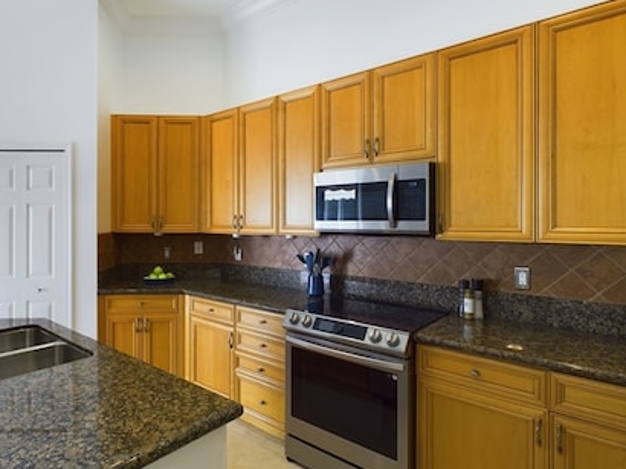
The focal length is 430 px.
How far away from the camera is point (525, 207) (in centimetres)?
222

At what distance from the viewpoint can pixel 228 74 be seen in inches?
153

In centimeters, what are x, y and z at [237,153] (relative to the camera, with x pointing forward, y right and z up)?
(336, -62, 66)

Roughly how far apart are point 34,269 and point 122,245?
87 cm

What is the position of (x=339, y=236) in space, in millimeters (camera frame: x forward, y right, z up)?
(3272, 175, 0)

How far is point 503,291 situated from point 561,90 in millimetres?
1096

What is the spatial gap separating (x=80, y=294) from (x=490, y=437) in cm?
284

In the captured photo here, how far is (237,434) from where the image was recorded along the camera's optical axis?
3118 mm

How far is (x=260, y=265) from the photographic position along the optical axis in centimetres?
375

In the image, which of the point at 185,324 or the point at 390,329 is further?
the point at 185,324

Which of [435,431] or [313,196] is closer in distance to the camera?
[435,431]

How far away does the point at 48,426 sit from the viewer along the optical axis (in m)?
1.05

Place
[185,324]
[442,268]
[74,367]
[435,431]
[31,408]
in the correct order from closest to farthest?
[31,408], [74,367], [435,431], [442,268], [185,324]

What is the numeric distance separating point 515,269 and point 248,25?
2.91m

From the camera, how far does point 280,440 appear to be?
3037mm

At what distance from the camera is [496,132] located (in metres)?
2.29

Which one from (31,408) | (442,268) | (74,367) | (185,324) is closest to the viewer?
(31,408)

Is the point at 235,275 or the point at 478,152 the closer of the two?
the point at 478,152

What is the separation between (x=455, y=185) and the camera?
2419 millimetres

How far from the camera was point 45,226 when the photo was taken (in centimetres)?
309

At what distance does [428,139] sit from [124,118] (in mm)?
2546

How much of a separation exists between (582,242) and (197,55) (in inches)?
133

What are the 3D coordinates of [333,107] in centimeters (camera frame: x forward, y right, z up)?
(285, 12, 85)
